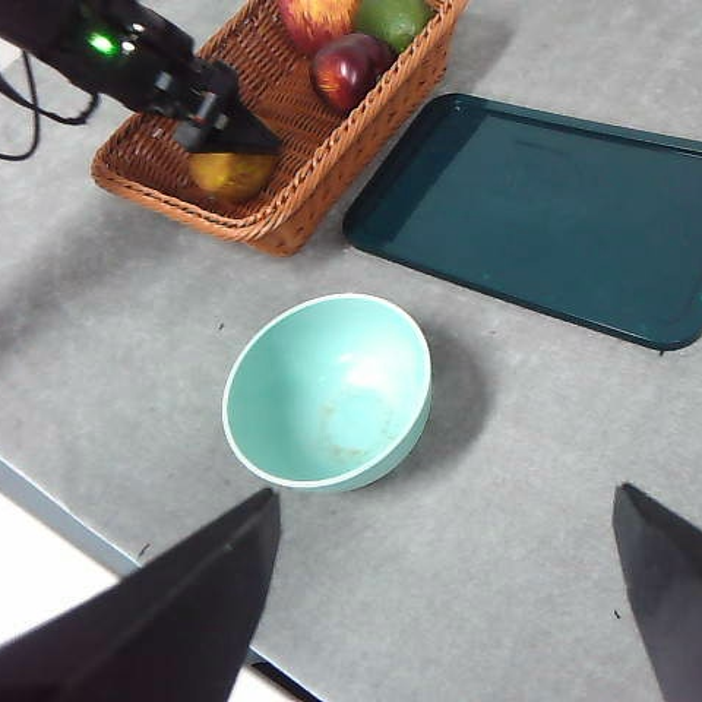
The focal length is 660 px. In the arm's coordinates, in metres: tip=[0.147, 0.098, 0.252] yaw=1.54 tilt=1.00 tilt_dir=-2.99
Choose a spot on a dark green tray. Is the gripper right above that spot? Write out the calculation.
Dark green tray: pixel (579, 212)
Spot straight below the gripper: (571, 688)
Error right in the picture ≈ 0.035 m
Error up in the picture ≈ 0.287 m
Picture right, in the arm's axes = (cos(yaw), sin(yaw)) = (cos(1.54), sin(1.54)) = (0.031, 1.000)
Picture up, in the arm's axes = (-sin(yaw), cos(yaw)) = (-1.000, 0.031)
Move = error right * picture right + error up * picture up = 0.035 * (0.031, 1.000) + 0.287 * (-1.000, 0.031) = (-0.286, 0.044) m
New position = tip + move = (0.147, 0.098) + (-0.286, 0.044) = (-0.139, 0.142) m
Distance to move = sqrt((-0.286)^2 + 0.044^2) = 0.289 m
Lined up (within 0.02 m)? 0.289 >= 0.02, so no
